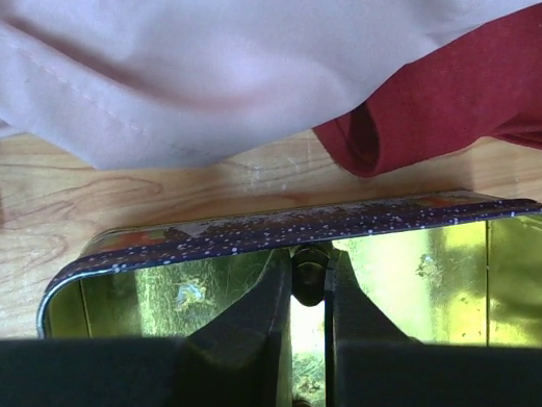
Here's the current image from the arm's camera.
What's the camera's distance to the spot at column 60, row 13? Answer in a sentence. The spot at column 60, row 13 sits 126 mm from the camera.
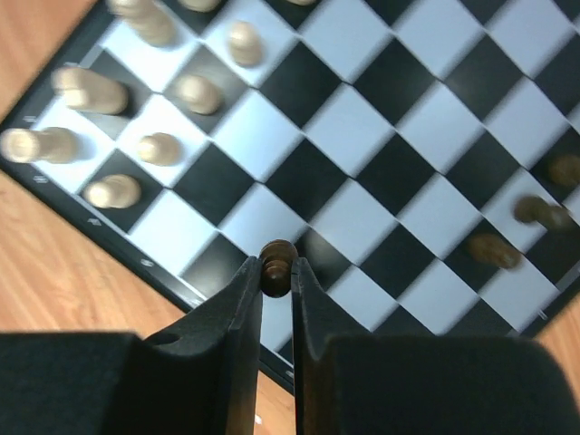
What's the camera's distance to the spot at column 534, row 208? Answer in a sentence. The spot at column 534, row 208 sits 187 mm from the camera.
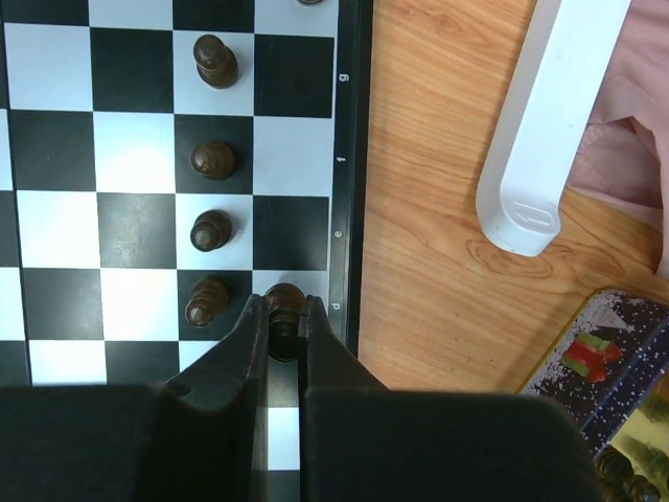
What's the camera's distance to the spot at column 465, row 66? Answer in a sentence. The spot at column 465, row 66 sits 202 mm from the camera.
